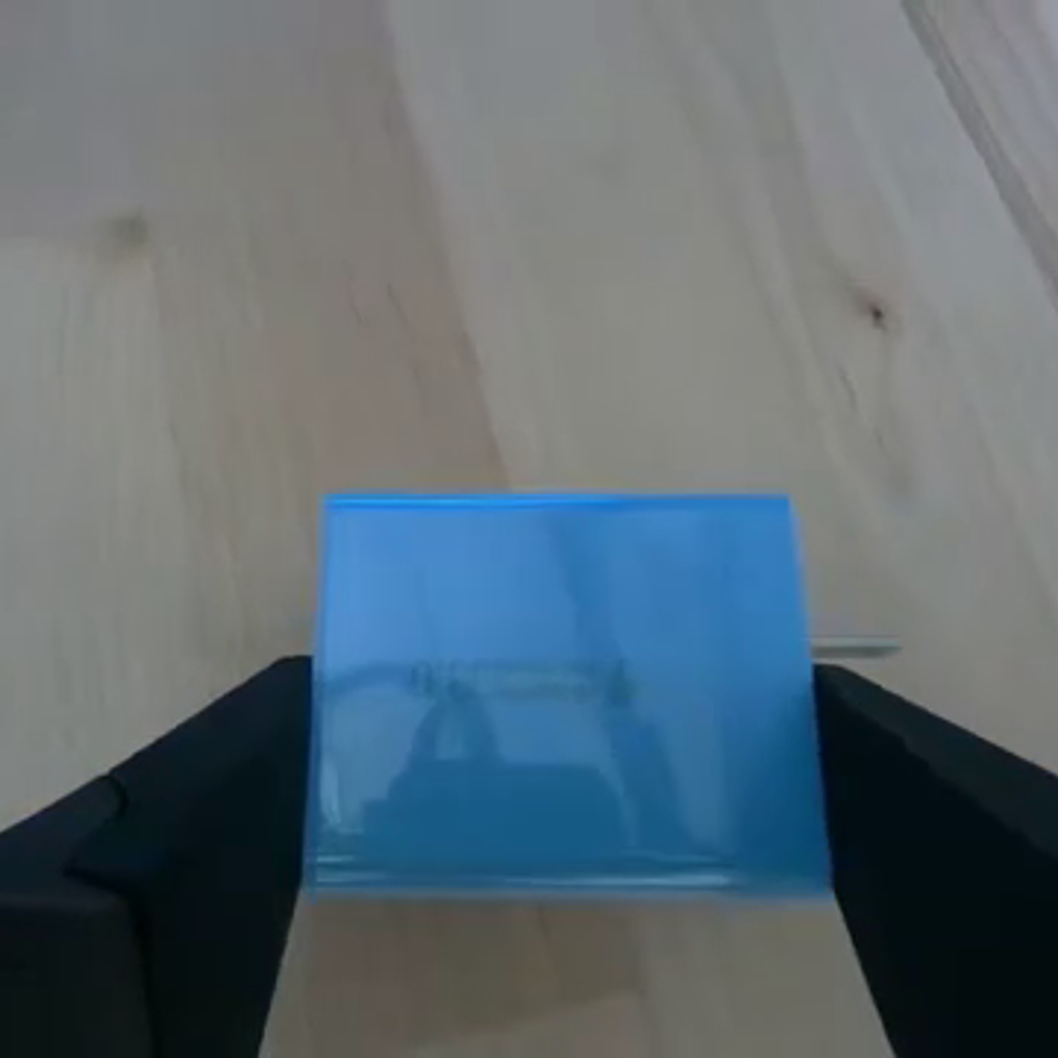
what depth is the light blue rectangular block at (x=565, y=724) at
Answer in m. The camera is 0.098m from the light blue rectangular block at (x=565, y=724).
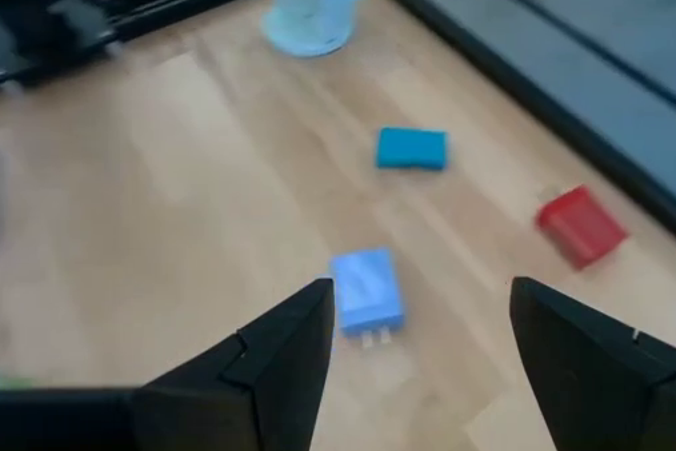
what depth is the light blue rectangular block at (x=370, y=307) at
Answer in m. The camera is 0.306m from the light blue rectangular block at (x=370, y=307).
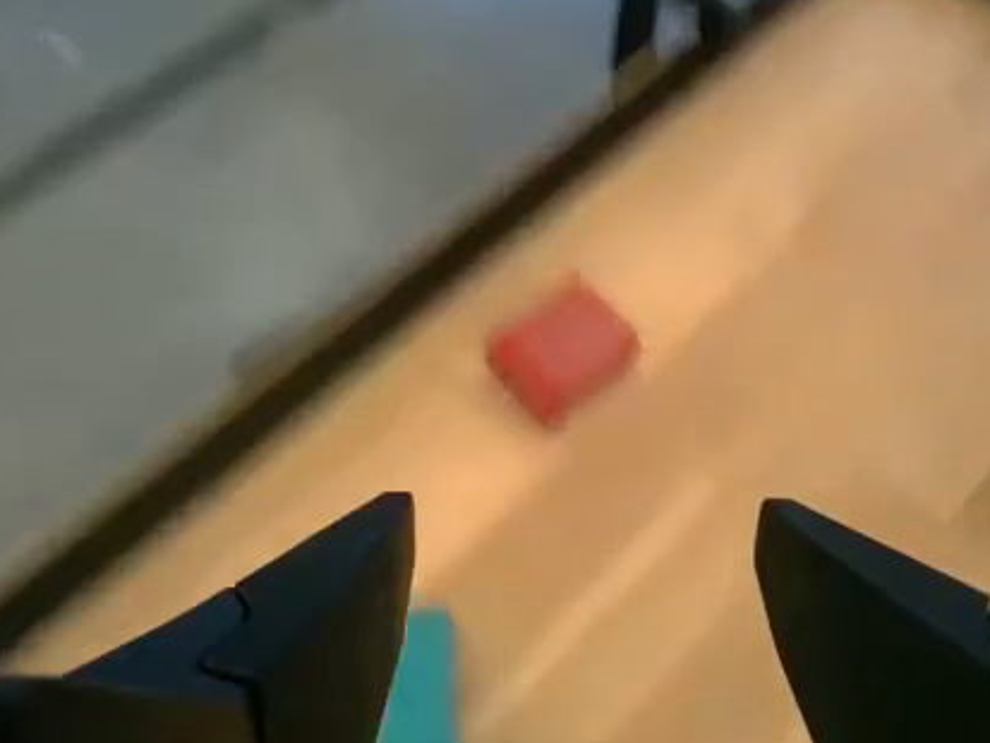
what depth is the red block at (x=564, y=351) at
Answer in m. The camera is 0.347m from the red block at (x=564, y=351).
